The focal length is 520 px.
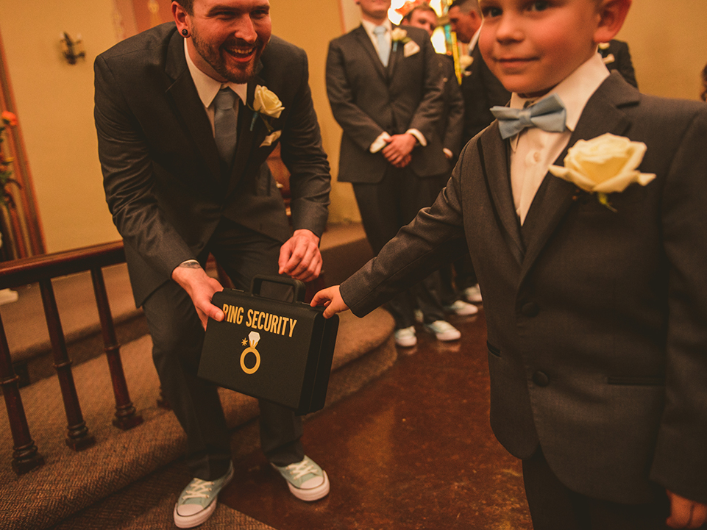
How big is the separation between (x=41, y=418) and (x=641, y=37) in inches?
192

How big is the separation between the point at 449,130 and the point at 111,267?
120 inches

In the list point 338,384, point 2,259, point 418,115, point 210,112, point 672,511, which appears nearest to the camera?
point 672,511

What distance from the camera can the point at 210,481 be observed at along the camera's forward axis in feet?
5.74

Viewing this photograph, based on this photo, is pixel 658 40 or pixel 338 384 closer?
pixel 338 384

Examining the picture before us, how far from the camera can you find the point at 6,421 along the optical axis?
2048 mm

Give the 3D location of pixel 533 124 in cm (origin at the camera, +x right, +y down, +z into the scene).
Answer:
(31, -24, 89)

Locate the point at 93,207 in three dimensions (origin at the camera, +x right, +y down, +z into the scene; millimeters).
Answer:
(-2259, -500, 4550)

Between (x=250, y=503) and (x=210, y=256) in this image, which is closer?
(x=250, y=503)

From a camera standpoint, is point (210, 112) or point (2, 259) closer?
point (210, 112)

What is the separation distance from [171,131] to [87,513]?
126 centimetres

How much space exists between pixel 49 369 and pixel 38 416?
1.73 feet

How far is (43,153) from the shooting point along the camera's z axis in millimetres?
4276

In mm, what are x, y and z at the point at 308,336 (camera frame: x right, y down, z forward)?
(-107, 169, 1243)

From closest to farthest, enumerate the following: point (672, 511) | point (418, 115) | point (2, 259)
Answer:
point (672, 511) → point (418, 115) → point (2, 259)

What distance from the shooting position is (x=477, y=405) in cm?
225

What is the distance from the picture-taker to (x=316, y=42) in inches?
209

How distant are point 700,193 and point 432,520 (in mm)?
1259

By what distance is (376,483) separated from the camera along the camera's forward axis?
183cm

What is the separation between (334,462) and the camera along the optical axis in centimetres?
198

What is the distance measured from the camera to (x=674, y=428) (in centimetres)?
79

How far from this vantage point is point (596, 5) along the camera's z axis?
815 millimetres

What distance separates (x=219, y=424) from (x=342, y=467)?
0.51 metres
